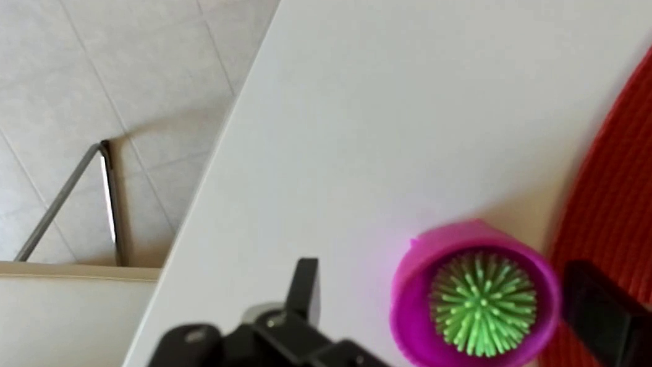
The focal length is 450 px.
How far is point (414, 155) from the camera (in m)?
0.17
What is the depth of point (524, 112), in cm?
15.9
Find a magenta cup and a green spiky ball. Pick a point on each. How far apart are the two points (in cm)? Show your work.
Magenta cup: at (453, 239), depth ≈ 15.6 cm
Green spiky ball: at (484, 302), depth ≈ 15.8 cm
Difference across the image ≈ 2.5 cm
Depth difference = 15.8 - 15.6 = 0.2 cm
Total distance = sqrt(difference across the image^2 + depth difference^2) = sqrt(2.5^2 + 0.2^2) = 2.5 cm
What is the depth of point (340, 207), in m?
0.17
